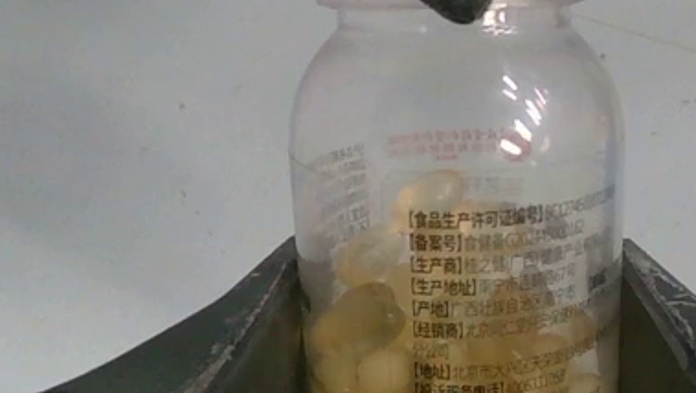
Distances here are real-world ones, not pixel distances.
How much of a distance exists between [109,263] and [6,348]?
0.231 ft

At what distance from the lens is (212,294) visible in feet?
1.458

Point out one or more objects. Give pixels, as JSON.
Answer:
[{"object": "small clear bottle", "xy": [458, 175]}]

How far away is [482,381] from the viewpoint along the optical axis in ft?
0.343

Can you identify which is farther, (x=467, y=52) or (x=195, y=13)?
(x=195, y=13)

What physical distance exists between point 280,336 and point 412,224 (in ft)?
0.086

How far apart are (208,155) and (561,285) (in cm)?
38.9

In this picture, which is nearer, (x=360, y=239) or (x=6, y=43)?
(x=360, y=239)

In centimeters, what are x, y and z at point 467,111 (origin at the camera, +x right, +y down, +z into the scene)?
(1.6, -1.1, 10.3)

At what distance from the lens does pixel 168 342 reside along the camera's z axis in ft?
0.335

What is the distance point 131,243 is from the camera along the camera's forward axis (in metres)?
0.472

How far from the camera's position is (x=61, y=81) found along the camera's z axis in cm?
53.2

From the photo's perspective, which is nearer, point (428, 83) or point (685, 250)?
point (428, 83)

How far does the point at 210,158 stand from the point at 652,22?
0.264 meters

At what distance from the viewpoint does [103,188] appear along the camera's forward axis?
0.492m

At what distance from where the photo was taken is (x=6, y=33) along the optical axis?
56.3 centimetres

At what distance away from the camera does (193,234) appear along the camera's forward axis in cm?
46.1

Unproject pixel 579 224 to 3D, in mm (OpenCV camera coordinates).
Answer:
(32, 4, 106)
